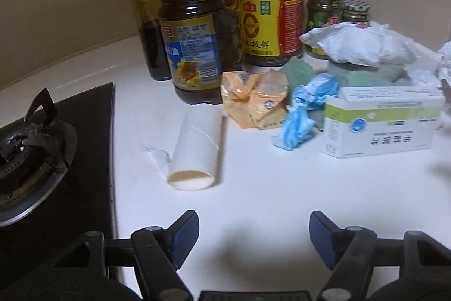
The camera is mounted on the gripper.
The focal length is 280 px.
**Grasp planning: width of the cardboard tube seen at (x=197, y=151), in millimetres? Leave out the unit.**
47

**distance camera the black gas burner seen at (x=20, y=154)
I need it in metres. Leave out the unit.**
0.250

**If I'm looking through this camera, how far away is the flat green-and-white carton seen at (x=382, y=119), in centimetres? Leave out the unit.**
25.5

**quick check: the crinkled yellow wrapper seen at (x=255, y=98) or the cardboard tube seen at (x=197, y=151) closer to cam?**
cardboard tube

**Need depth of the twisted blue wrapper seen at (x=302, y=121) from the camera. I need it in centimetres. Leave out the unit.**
28.2

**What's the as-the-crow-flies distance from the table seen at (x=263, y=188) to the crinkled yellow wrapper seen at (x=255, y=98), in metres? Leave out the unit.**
0.107

